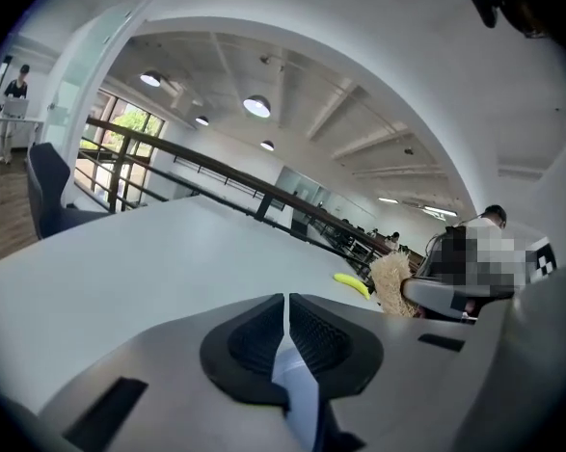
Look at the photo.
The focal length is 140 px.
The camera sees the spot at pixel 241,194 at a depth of 650 centimetres.
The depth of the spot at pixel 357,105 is 277 centimetres.
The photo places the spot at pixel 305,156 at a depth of 604 centimetres.
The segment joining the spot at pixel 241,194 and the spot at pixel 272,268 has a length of 652 centimetres.
